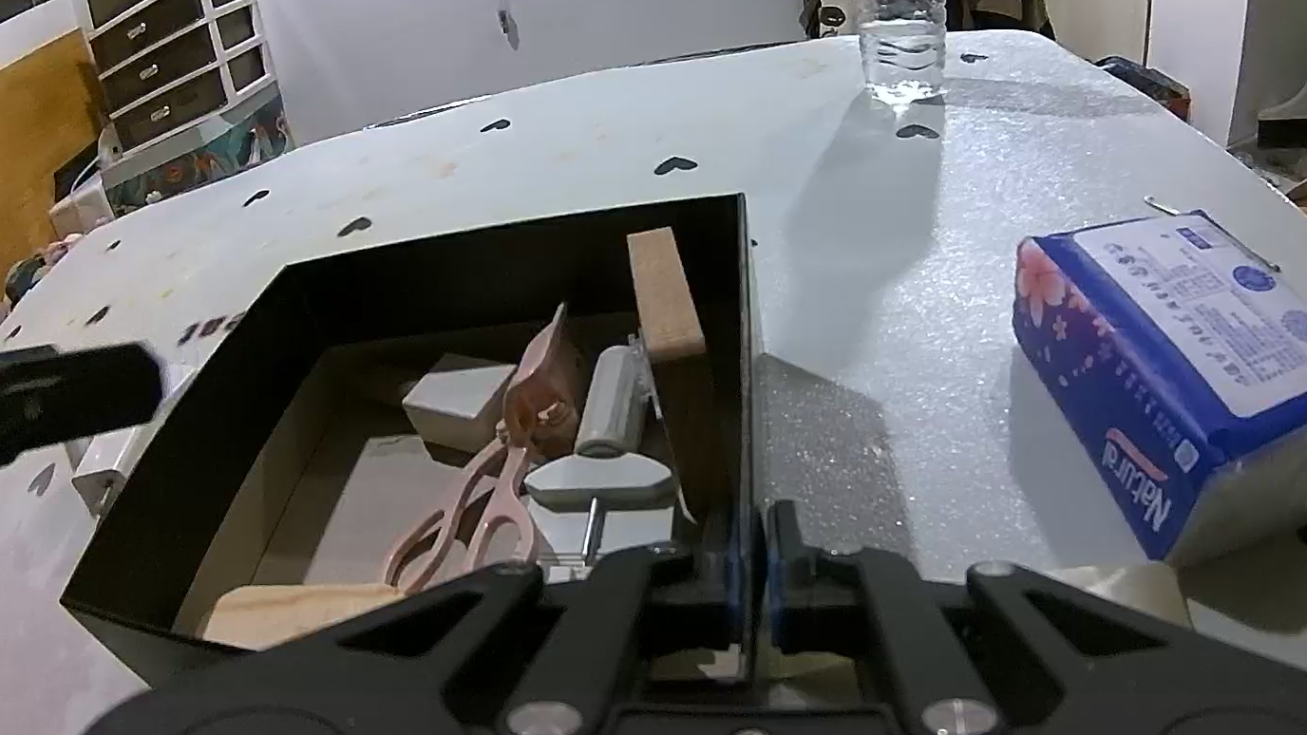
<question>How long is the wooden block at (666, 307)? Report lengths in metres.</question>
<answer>~0.090 m</answer>
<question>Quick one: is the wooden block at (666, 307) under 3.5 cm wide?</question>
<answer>yes</answer>
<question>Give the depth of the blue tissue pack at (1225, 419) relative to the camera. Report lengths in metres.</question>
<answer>~0.151 m</answer>
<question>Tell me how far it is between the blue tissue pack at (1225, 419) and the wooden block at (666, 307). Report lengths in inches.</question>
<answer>~6.0 in</answer>
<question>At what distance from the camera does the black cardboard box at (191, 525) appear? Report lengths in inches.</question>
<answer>~6.8 in</answer>
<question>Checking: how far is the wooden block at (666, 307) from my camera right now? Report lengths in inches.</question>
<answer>~7.5 in</answer>
